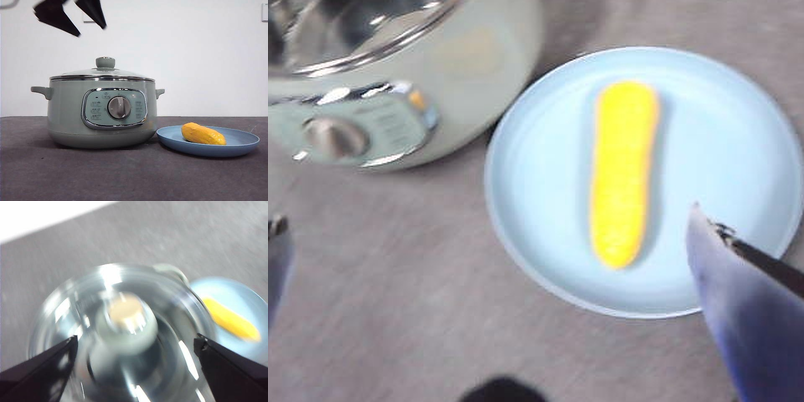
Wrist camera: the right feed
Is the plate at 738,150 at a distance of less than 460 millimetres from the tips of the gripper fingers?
Yes.
